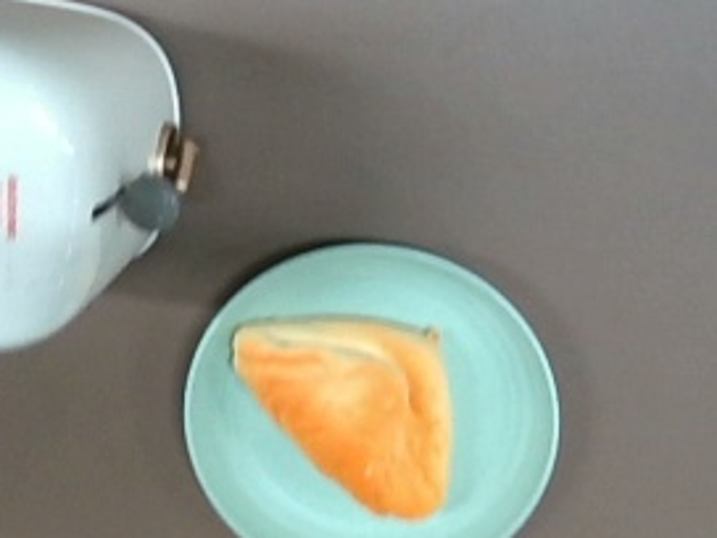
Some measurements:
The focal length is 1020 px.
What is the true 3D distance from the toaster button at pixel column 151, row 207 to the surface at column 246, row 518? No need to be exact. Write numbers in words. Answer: twenty-three centimetres
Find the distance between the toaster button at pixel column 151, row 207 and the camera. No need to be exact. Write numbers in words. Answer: forty-one centimetres
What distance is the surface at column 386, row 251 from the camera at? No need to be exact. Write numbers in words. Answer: fifty-two centimetres
